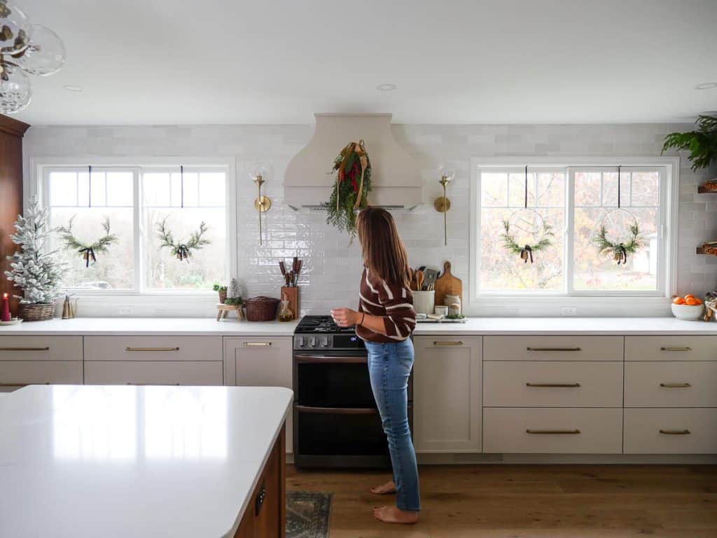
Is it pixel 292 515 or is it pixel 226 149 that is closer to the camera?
pixel 292 515

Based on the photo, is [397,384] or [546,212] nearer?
[397,384]

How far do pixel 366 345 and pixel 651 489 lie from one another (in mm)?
2041

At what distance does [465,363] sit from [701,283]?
2.12 m

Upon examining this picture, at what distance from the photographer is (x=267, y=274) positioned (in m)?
3.81

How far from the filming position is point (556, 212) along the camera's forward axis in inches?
154

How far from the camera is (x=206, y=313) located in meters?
3.84

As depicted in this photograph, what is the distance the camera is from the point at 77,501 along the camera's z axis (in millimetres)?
1009

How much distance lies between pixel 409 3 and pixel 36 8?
4.91 feet

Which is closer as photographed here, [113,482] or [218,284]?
[113,482]

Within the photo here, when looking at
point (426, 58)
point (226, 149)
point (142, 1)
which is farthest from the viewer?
point (226, 149)

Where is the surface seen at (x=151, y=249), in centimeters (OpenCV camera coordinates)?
(-169, -16, 394)

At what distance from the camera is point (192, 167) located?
3.89 m

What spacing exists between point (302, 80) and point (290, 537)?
8.08 feet

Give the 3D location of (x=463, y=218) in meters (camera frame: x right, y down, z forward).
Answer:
(0.82, -0.39, 3.79)

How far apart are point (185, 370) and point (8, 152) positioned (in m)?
2.20

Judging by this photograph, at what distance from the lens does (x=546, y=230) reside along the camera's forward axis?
12.8 ft

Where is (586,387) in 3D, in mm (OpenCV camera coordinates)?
(1517, 790, 3211)

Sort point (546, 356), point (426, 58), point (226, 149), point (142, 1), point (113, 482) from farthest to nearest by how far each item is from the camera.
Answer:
point (226, 149), point (546, 356), point (426, 58), point (142, 1), point (113, 482)

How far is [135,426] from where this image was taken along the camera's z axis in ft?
4.65

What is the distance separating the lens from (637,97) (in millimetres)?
3100

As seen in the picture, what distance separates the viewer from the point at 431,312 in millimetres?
3670

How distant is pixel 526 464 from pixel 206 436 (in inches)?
105
